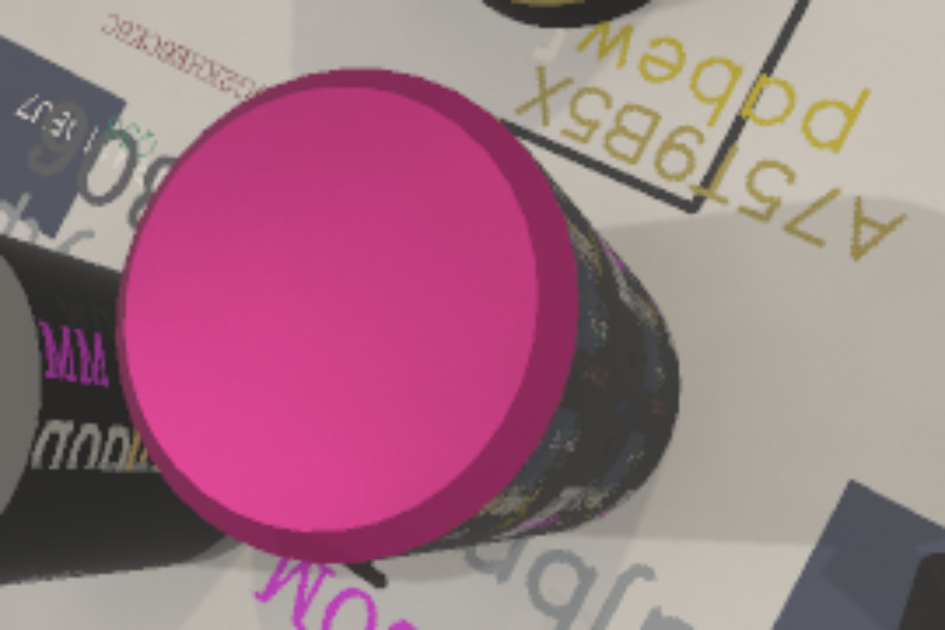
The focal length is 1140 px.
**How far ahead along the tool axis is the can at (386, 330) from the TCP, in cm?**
3.4 centimeters.

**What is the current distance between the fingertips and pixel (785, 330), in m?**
0.150 meters.

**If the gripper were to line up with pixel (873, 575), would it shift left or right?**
Right.

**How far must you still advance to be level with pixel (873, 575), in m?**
0.081 meters.

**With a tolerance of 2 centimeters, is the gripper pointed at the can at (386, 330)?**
Yes.

